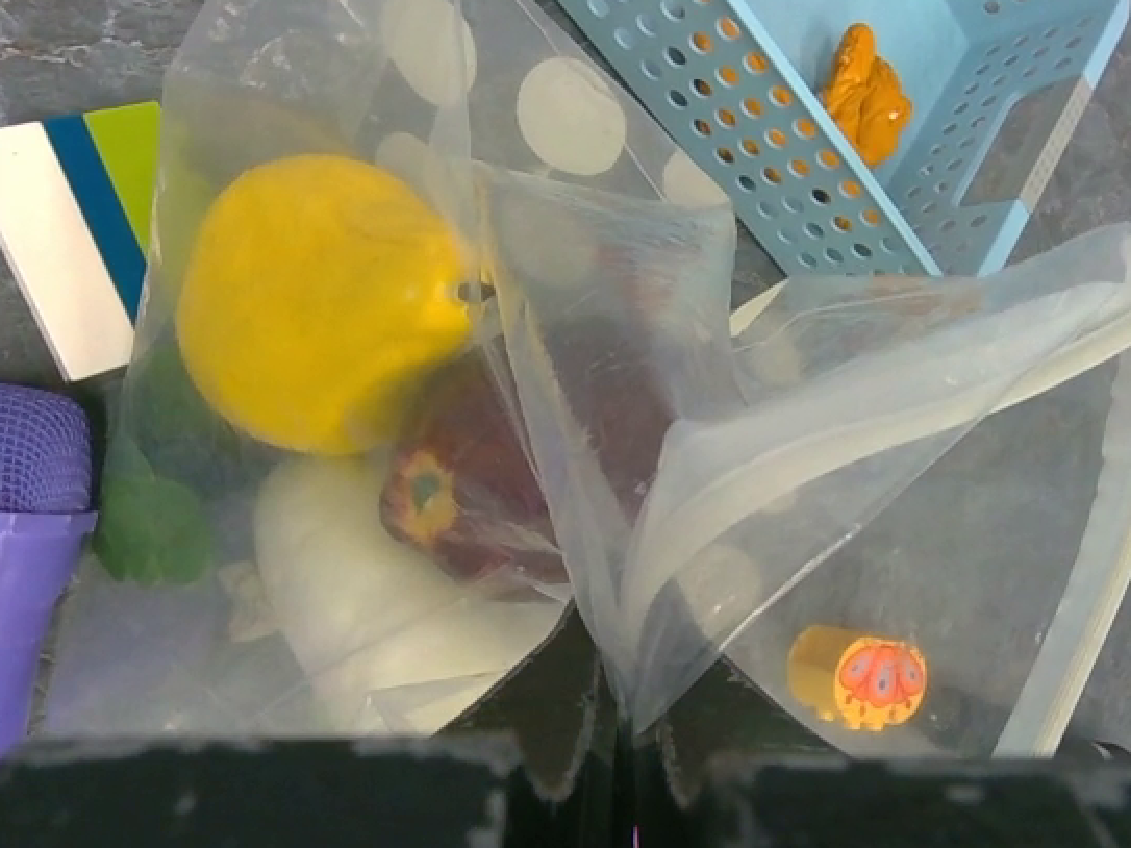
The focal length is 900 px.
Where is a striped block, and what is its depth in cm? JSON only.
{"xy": [59, 171], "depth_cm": 23.0}
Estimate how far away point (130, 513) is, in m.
0.262
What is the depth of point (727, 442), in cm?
11.4
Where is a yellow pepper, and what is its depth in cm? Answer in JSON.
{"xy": [323, 309], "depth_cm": 22.8}
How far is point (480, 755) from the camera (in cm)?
3.6
